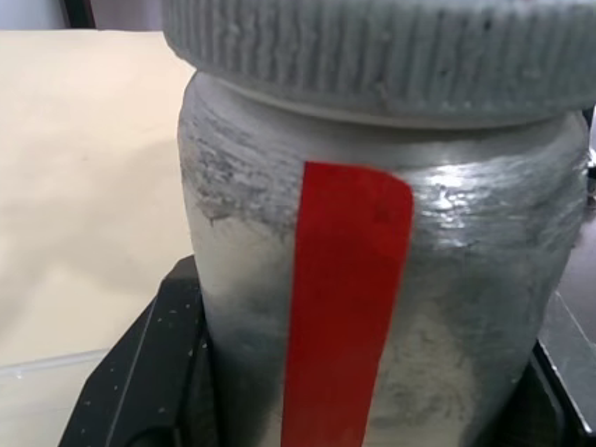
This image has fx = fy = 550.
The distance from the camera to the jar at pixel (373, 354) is 5.7 cm.
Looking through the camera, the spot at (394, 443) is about 6.3 cm away.
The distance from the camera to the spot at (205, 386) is 6.8 cm.
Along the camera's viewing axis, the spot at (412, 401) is 6.0 cm out.
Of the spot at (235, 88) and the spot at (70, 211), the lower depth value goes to the spot at (235, 88).
